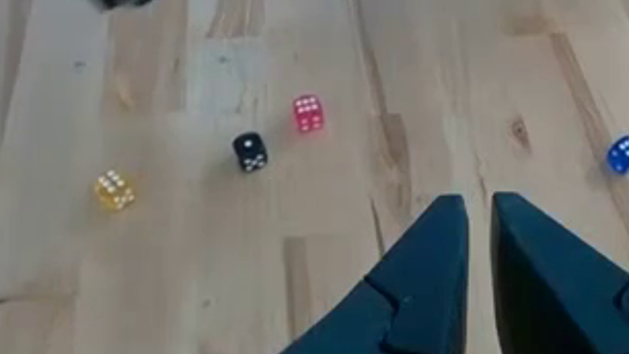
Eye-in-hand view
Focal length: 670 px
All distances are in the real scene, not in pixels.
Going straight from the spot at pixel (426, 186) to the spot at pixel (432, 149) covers 0.9 inches.
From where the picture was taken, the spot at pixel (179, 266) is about 12.4 inches away.
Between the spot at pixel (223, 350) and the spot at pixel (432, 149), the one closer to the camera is the spot at pixel (223, 350).
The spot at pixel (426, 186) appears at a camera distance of 13.0 inches.
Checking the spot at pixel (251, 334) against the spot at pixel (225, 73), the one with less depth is the spot at pixel (251, 334).
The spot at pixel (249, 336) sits 11.7 inches from the camera.
